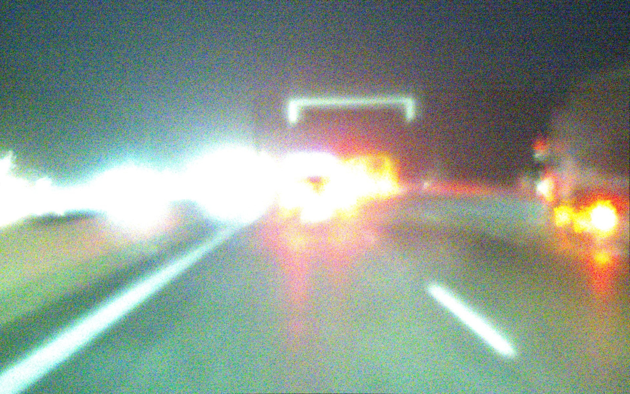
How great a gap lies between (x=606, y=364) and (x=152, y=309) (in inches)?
221

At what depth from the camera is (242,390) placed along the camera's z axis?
7836mm

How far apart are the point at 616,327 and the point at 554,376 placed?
9.61 feet

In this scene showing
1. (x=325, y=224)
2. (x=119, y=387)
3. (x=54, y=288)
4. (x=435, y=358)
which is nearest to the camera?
(x=119, y=387)

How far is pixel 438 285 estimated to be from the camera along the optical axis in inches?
615

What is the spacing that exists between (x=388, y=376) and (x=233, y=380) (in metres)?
1.23

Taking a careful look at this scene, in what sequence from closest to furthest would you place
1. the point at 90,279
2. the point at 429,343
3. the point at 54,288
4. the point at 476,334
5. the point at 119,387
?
the point at 119,387
the point at 429,343
the point at 476,334
the point at 54,288
the point at 90,279

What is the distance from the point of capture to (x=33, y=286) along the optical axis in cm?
1283

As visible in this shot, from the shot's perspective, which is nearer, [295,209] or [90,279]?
[90,279]

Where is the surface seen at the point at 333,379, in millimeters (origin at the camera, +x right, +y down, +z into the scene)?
(151, 1348, 8186)

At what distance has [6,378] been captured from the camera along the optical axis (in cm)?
826

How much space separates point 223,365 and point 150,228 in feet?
46.1

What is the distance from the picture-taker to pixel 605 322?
11583mm

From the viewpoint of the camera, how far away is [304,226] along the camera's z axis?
101ft

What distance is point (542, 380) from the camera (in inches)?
332

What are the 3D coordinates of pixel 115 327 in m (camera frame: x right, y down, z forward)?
(-1.94, 1.31, 11.07)

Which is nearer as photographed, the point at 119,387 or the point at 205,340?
the point at 119,387

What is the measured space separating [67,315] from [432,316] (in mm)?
3957

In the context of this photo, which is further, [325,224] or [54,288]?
[325,224]

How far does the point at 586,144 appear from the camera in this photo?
89.2ft

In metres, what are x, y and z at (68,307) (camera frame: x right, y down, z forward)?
(-2.81, 1.30, 12.95)

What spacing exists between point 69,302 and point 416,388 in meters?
6.34

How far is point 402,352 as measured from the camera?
963cm
